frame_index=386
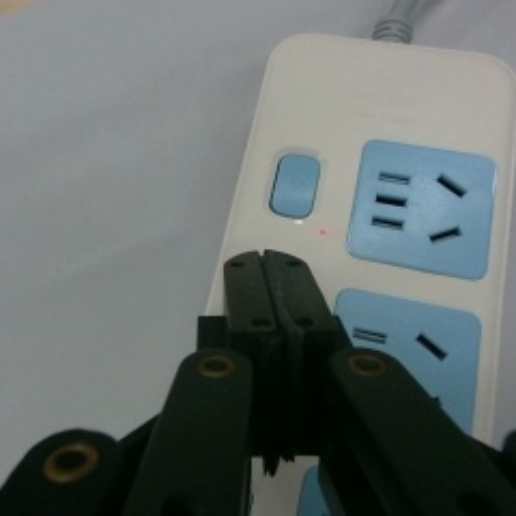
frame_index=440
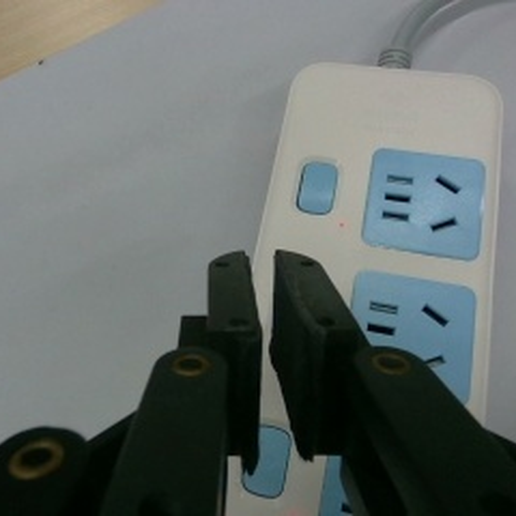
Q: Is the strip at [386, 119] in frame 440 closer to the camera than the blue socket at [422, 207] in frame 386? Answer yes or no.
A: no
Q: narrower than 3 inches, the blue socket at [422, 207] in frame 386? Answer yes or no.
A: yes
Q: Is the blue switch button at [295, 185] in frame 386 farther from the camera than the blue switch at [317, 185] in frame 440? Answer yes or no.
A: no
